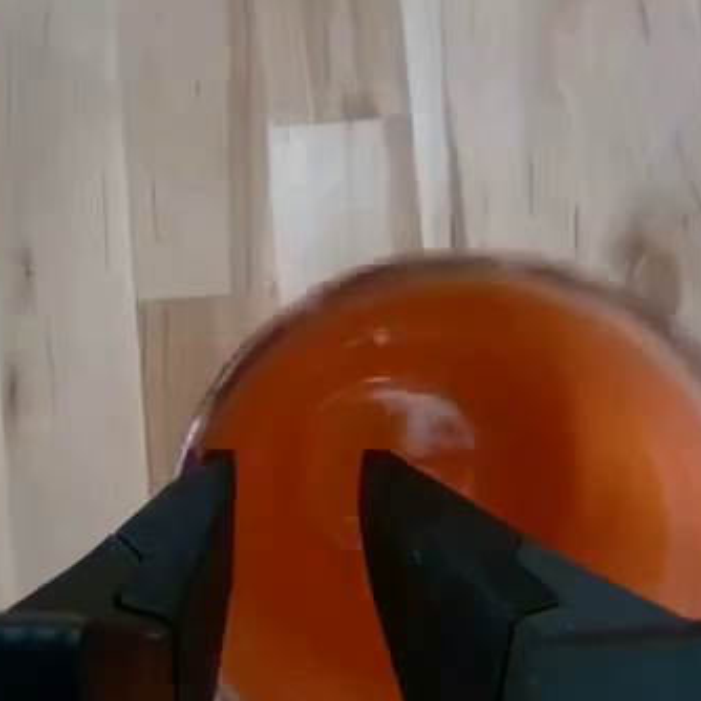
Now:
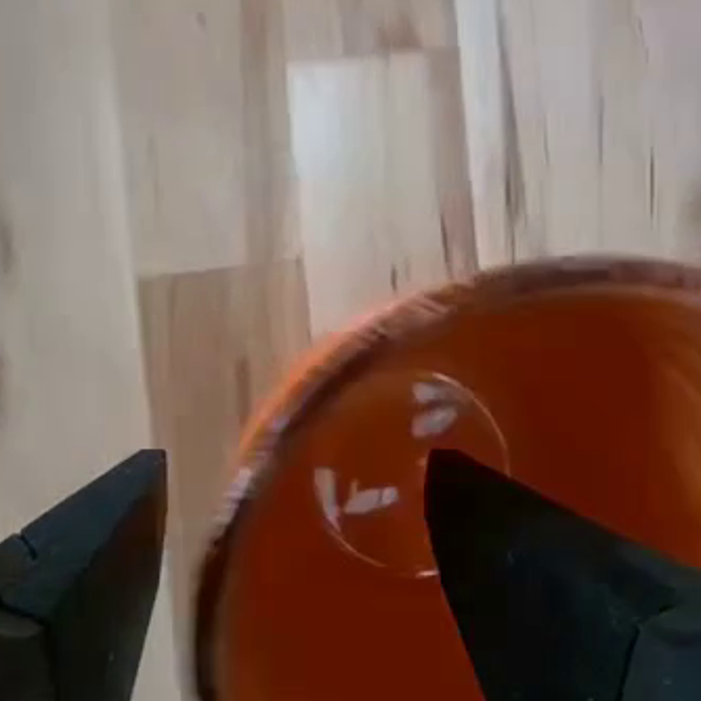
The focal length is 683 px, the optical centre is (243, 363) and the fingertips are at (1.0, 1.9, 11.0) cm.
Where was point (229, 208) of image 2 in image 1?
[216, 246]
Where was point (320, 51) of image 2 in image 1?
[295, 118]
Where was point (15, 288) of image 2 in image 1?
[34, 310]
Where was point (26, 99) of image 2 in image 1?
[50, 152]
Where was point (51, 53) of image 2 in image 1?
[72, 115]
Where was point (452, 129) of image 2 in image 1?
[405, 182]
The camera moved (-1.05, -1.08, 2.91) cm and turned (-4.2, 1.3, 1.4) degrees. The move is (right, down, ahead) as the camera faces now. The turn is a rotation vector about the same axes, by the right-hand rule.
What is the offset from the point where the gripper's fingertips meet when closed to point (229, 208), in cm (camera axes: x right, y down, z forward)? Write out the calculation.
In image 1: (216, 246)
Lens distortion: small
Corrected for the turn = (216, 246) rotated by (4.2, -1.3, -1.4) degrees = (196, 194)
Shift in x = 196 − 229 = -33 px
Pixels from centre = 196 − 243 = -47 px
Depth = (focal length × move right − pixels from centre × move ahead) / shift = (683 × (-1.05) − (-47) × 2.91) / (-33) = (-717.15 − (-136.77)) / (-33) = -580.38 / (-33) = 17.6 cm
Right of the camera = (x − centre x) × depth / focal length = (229 − 243) × 17.6 / 683 = -0.4 cm
Down from the camera = (y − centre y) × depth / focal length = (208 − 363) × 17.6 / 683 = -4.0 cm
Offset = (right, down, depth) − fingertips = (-0.4, -4.0, 17.6) − (1.0, 1.9, 11.0) = (-1.4, -5.9, 6.6) cm
Between the fingers? no
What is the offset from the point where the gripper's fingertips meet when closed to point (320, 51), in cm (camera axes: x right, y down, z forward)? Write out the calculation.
In image 1: (295, 118)
Lens distortion: small
Corrected for the turn = (295, 118) rotated by (4.2, -1.3, -1.4) degrees = (274, 59)
Shift in x = 274 − 320 = -46 px
Pixels from centre = 274 − 243 = 31 px
Depth = (focal length × move right − pixels from centre × move ahead) / shift = (683 × (-1.05) − 31 × 2.91) / (-46) = (-717.15 − 90.21) / (-46) = -807.36 / (-46) = 17.6 cm
Right of the camera = (x − centre x) × depth / focal length = (320 − 243) × 17.6 / 683 = 2.0 cm
Down from the camera = (y − centre y) × depth / focal length = (51 − 363) × 17.6 / 683 = -8.0 cm
Offset = (right, down, depth) − fingertips = (2.0, -8.0, 17.6) − (1.0, 1.9, 11.0) = (1.0, -9.9, 6.6) cm
Between the fingers? no
